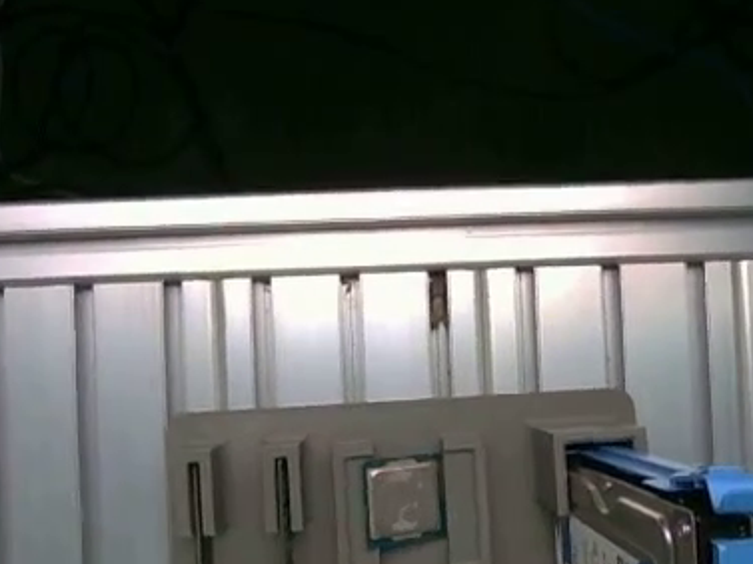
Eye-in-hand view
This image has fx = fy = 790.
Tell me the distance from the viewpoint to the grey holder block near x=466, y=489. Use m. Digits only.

0.343

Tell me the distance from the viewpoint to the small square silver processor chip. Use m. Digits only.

0.341

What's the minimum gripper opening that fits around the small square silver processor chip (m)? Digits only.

0.032

